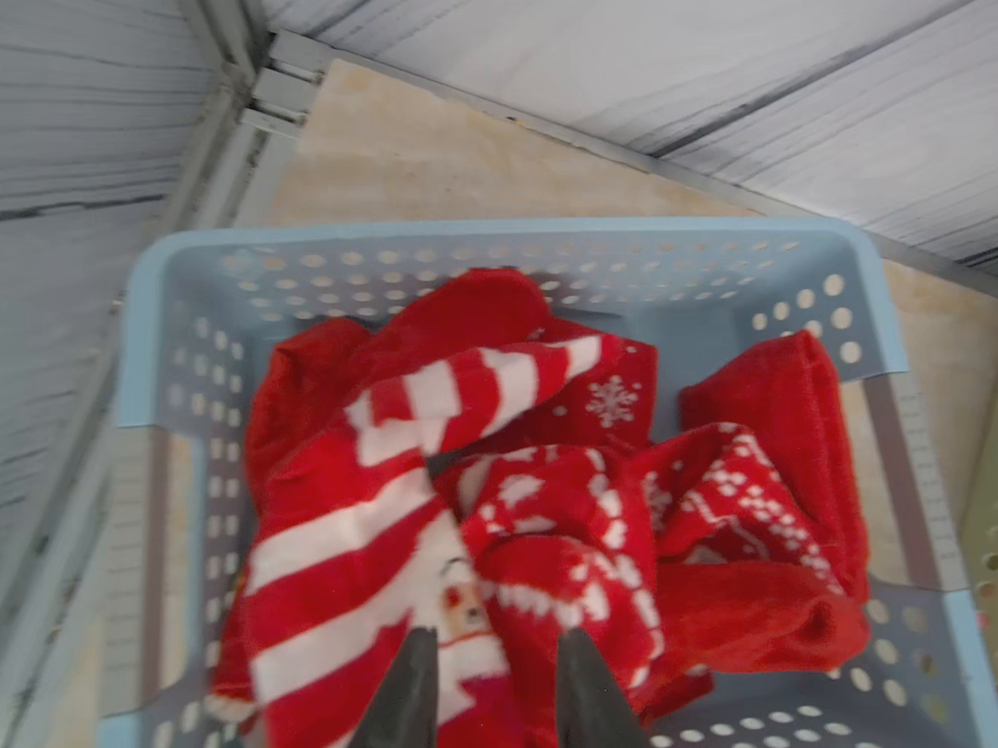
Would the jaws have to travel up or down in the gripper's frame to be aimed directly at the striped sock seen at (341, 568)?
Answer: down
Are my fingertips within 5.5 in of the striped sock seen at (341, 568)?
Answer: yep
